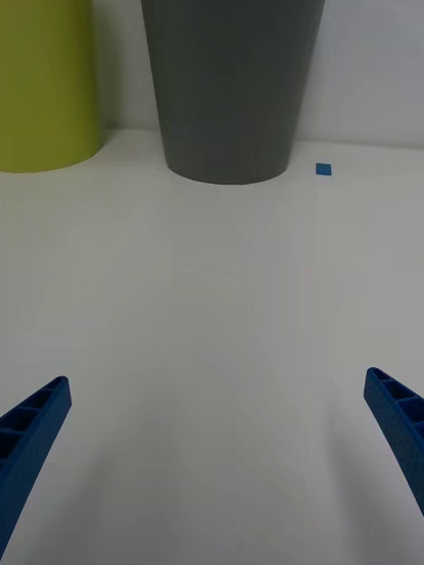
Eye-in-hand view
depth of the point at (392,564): 0.164 m
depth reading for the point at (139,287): 0.306 m
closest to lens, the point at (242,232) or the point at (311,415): The point at (311,415)
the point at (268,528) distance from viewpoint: 0.174 m
